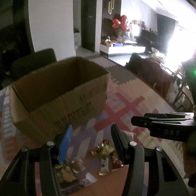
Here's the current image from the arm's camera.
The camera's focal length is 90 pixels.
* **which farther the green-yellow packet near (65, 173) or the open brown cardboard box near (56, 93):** the open brown cardboard box
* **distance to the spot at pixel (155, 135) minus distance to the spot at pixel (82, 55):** -244.1 cm
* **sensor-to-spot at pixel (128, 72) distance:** 52.7 cm
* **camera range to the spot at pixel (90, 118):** 28.6 cm
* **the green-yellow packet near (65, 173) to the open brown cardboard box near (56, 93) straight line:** 25.8 cm
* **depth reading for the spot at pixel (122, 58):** 248.3 cm
